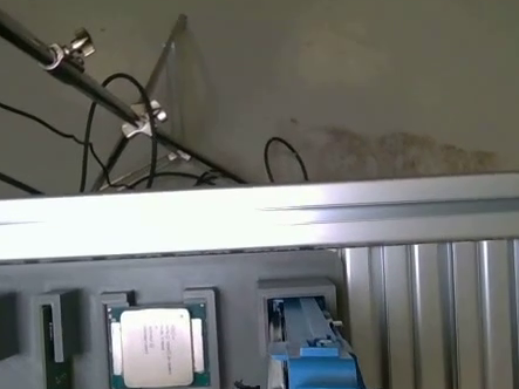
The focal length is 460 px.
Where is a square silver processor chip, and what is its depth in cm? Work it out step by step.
Pixel: (156, 334)
Endpoints: (155, 308), (159, 386)
Apparent span = sqrt((159 - 155)^2 + (386 - 308)^2) = 78 px
True span: about 4.3 cm
Distance from the camera = focal length * true span / apparent span = 460 * 4.3 / 78 = 25.4 cm
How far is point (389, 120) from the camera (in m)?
1.115
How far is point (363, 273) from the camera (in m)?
0.266
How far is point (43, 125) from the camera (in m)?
1.110
